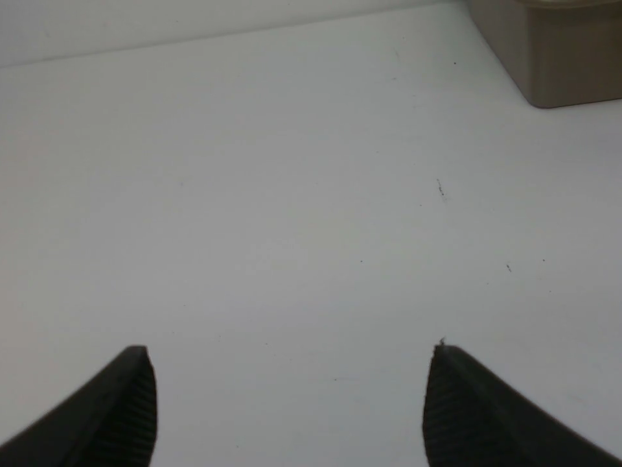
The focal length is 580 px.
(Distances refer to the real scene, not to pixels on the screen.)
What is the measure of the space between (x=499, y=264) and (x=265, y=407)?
0.141 m

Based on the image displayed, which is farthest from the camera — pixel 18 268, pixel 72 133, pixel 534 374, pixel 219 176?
pixel 72 133

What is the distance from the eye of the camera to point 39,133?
44.3 centimetres

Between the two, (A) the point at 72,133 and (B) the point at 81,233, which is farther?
(A) the point at 72,133

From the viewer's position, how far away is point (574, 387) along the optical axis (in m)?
0.253

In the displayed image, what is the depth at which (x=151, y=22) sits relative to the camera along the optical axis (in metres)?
0.523

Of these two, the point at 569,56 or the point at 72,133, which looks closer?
the point at 569,56

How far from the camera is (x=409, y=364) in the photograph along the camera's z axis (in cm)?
26.7

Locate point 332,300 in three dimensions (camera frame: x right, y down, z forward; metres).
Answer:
(0.011, 0.034, 0.298)

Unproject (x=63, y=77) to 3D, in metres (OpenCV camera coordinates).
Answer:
(-0.218, -0.138, 0.510)

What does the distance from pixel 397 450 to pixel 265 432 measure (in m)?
0.055

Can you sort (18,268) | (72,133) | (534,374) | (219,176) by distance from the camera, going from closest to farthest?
(534,374), (18,268), (219,176), (72,133)

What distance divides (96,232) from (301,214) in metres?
0.126

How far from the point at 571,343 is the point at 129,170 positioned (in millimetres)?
287

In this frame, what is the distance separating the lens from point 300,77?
46.9 cm

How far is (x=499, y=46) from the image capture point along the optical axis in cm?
43.2

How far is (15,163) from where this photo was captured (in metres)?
0.415

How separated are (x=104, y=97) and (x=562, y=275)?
36.9 centimetres

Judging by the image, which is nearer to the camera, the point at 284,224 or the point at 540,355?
the point at 540,355

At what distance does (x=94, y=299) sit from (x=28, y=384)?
0.055 meters

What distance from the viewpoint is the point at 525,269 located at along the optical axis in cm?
30.3

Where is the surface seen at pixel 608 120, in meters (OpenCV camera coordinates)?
(0.190, -0.073, 0.389)

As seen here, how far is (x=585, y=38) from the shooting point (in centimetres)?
34.8
